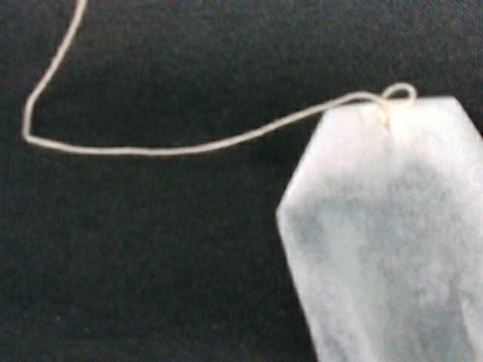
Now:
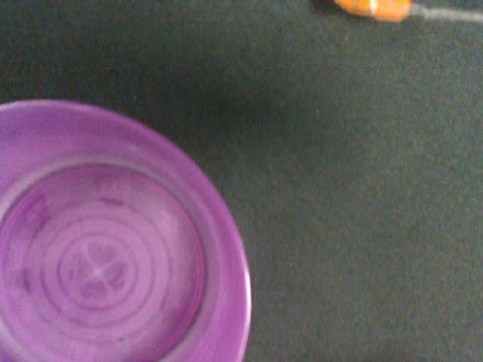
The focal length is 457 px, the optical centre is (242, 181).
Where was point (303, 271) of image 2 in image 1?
out of view
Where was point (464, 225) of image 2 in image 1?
out of view
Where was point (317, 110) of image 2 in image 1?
out of view
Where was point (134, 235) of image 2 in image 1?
out of view
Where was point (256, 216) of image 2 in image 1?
out of view
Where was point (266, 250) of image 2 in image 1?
out of view
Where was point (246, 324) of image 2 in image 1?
out of view
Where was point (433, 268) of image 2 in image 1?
out of view
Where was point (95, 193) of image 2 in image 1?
out of view
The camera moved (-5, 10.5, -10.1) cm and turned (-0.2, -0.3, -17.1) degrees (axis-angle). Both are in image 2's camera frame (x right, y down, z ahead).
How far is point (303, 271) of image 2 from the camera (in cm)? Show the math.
In image 1: out of view, so can't triangulate
Depth by eye ≈ 18.1 cm
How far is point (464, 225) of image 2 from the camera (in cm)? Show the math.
In image 1: out of view, so can't triangulate
Depth by eye ≈ 18.0 cm
